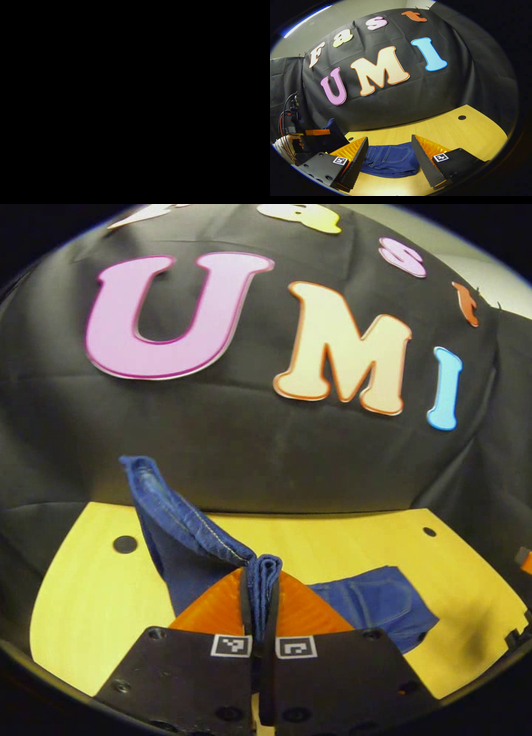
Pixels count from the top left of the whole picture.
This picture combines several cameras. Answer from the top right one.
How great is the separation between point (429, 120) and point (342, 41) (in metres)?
1.093

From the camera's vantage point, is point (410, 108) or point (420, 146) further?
point (410, 108)

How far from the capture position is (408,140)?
442 mm

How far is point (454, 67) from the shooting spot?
0.538 metres

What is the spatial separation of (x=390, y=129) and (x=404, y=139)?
0.184 m

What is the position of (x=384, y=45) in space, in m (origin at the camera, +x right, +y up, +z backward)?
(-0.106, 0.450, -0.529)

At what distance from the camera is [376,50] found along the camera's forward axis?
0.535m

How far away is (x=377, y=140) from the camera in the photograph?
19.85 inches

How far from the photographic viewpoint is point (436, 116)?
0.614 m

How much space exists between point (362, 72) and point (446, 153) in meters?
0.643

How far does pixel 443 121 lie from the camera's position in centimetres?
52.3

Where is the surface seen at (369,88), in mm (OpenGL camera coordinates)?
(-210, 74, -566)

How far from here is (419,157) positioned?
91 mm

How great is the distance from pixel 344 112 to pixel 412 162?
66.0 centimetres

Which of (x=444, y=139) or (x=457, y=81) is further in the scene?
(x=457, y=81)

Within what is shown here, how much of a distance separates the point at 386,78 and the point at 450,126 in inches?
20.91

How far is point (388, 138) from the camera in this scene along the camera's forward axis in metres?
0.507

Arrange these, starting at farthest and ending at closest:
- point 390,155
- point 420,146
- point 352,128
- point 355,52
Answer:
point 352,128 → point 355,52 → point 390,155 → point 420,146

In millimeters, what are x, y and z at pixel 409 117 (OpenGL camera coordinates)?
(65, -159, -617)

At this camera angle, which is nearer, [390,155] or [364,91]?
[390,155]

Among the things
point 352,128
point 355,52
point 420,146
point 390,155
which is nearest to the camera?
point 420,146

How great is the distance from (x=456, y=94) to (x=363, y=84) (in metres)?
0.703

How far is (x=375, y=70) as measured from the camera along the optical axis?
550mm
